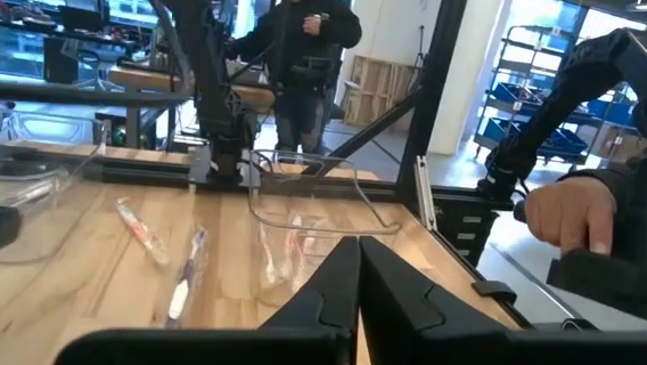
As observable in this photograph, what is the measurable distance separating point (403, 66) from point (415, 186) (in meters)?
4.09

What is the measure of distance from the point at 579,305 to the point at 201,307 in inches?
94.83

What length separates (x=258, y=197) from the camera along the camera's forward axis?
2.181ft

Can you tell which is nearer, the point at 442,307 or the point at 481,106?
the point at 442,307

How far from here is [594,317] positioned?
6.562ft

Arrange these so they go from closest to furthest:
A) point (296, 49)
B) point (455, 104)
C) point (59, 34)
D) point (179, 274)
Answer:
point (179, 274), point (296, 49), point (59, 34), point (455, 104)

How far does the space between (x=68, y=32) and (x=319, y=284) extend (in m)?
4.27

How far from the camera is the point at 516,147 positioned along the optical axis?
76.9 centimetres

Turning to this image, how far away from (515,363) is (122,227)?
55.1 centimetres

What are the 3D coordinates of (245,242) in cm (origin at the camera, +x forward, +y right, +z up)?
(52.4, -11.0, -8.4)

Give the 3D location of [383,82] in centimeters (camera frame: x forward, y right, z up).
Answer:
(452.5, 73.7, 122.5)

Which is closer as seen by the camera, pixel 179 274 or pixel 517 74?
pixel 179 274

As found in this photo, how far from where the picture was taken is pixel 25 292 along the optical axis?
1.200ft

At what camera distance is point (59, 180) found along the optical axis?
57.8cm

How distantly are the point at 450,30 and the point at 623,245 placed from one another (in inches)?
18.69

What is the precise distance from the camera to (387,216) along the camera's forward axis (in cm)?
69.2

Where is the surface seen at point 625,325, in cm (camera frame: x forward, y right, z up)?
(196.1, 164.9, -77.9)

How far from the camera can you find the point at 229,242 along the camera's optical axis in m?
0.51

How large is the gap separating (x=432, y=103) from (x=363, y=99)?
3989 millimetres

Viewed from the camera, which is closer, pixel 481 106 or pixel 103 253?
pixel 103 253

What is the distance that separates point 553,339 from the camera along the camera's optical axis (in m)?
0.03

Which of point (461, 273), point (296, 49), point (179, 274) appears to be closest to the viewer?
point (179, 274)

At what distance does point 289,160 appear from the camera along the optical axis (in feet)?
2.27
